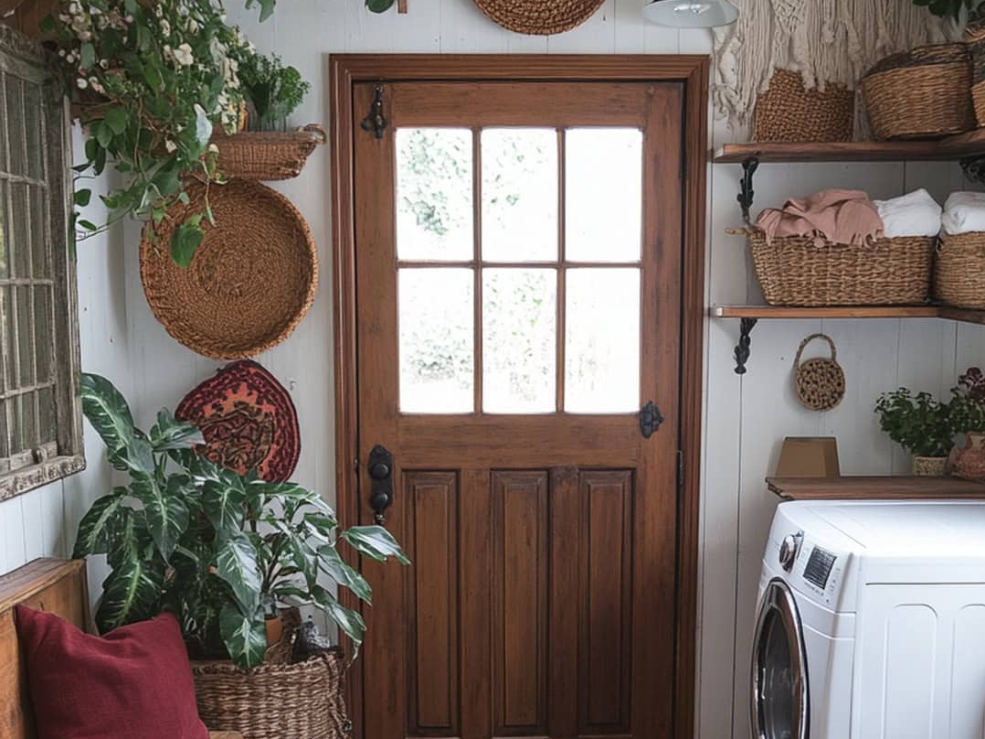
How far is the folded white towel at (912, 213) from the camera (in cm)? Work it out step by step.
Opposite edges: (877, 213), (941, 213)
True size ≈ 15.7 cm
Size in pixels = 941 - 877 = 64 px
Focal length ≈ 1490 px
Distance = focal length · true size / size in pixels = 1490 · 15.7 / 64 = 365.5 cm
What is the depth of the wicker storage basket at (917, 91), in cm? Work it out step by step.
Opposite edges: (860, 89), (971, 89)
True size ≈ 26.6 cm
Size in pixels = 971 - 860 = 111 px
Distance = focal length · true size / size in pixels = 1490 · 26.6 / 111 = 357.1 cm
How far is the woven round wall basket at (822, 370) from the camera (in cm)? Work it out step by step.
Opposite edges: (819, 332), (819, 413)
True size ≈ 21.5 cm
Size in pixels = 413 - 332 = 81 px
Distance = focal length · true size / size in pixels = 1490 · 21.5 / 81 = 395.5 cm
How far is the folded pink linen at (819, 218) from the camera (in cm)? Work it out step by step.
Opposite edges: (755, 222), (882, 221)
True size ≈ 31.4 cm
Size in pixels = √((882 - 755)² + (222 - 221)²) = 127 px
Distance = focal length · true size / size in pixels = 1490 · 31.4 / 127 = 368.4 cm
